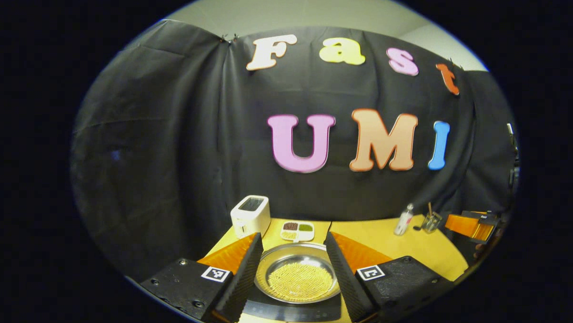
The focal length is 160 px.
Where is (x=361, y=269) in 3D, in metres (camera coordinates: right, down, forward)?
(0.044, 0.072, 0.059)

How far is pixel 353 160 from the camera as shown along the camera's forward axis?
0.617 meters

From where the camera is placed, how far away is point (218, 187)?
0.750 metres

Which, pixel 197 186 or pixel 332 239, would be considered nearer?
pixel 332 239

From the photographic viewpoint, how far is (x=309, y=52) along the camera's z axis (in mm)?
544

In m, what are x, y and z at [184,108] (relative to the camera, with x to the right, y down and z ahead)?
(-0.475, -0.280, 0.548)

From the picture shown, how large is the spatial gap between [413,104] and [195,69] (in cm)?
109.0

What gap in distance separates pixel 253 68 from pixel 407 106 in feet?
2.542

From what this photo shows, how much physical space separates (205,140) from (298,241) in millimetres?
688

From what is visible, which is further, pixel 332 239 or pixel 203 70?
pixel 203 70

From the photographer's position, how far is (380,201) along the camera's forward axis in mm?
634

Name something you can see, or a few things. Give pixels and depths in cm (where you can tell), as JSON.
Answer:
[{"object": "steel pot", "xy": [297, 278], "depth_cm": 31.7}, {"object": "induction cooktop", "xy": [293, 310]}]

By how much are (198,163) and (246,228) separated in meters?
0.420

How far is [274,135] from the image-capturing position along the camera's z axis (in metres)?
0.675

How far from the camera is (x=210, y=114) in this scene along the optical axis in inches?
27.05

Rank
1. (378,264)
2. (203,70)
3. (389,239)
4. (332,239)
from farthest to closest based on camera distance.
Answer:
(203,70), (389,239), (332,239), (378,264)

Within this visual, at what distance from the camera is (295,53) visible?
56.1 cm

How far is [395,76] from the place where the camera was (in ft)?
1.532
